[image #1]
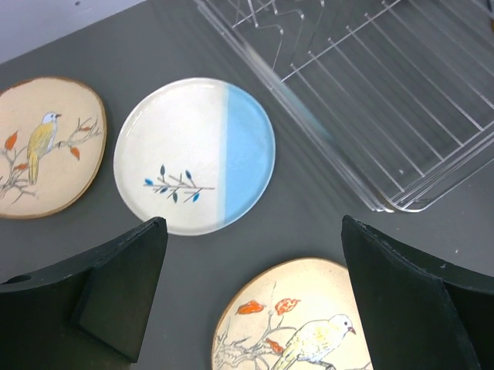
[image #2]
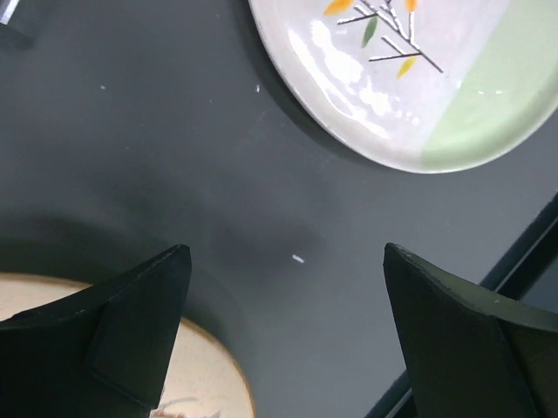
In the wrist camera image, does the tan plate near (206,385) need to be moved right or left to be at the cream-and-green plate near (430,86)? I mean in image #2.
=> Right.
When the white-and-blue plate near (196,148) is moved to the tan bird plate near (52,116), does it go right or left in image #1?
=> Left.
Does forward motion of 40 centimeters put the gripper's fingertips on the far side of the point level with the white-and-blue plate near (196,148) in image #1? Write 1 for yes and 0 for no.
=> 1
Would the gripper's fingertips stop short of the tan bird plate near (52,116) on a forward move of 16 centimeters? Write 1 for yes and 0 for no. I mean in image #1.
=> 1
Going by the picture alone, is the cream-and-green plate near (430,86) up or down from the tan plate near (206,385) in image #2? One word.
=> Up.
